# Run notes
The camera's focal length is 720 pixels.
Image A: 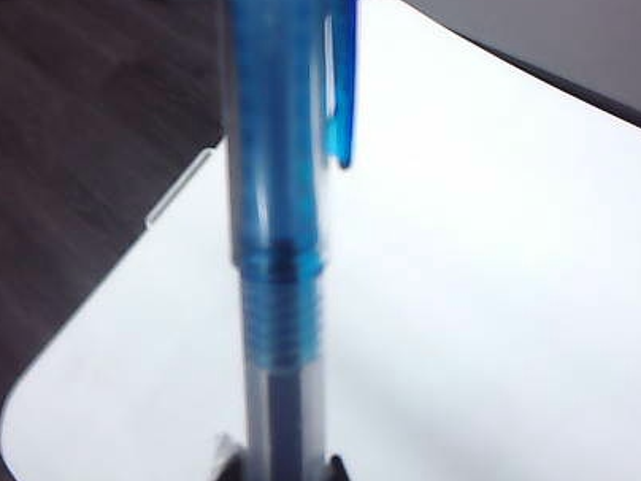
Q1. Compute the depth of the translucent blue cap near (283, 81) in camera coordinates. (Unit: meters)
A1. 0.088

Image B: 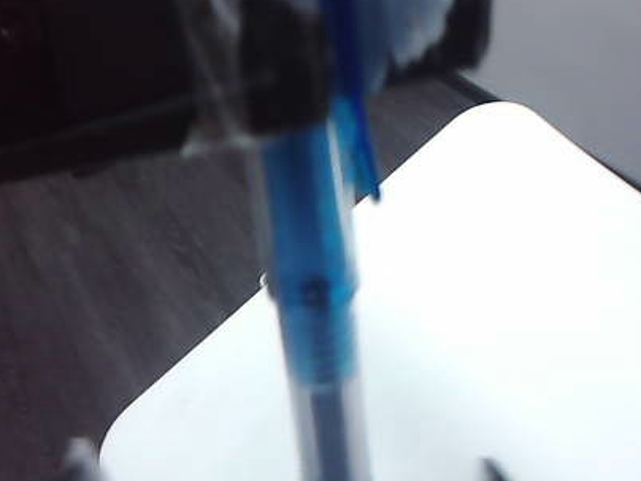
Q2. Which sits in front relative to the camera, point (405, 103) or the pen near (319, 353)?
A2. pen near (319, 353)

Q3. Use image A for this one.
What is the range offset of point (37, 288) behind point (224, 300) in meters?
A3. 1.006

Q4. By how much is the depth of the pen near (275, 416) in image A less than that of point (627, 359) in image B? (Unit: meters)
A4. 0.386

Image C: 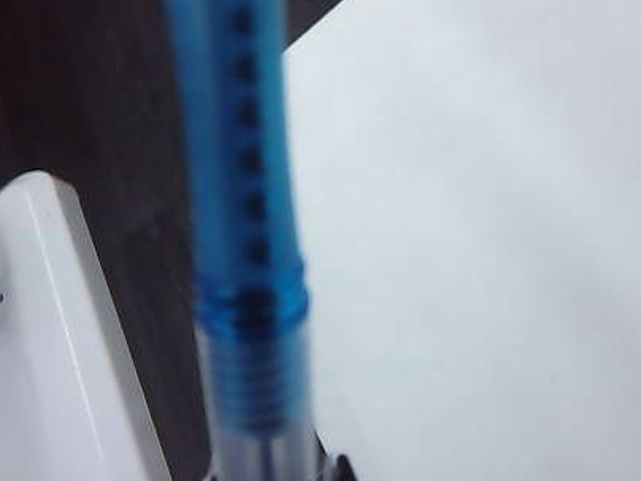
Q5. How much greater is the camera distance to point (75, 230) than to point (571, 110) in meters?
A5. 0.067

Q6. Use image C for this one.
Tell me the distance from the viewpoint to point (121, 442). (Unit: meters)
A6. 0.399

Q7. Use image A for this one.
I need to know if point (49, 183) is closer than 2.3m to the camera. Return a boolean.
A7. true

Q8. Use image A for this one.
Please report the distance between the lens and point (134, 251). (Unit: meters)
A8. 0.580

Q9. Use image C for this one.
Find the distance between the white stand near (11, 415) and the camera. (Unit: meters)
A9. 0.439

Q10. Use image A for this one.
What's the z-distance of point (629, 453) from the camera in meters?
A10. 0.393

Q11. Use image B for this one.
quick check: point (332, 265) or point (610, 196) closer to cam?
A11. point (332, 265)

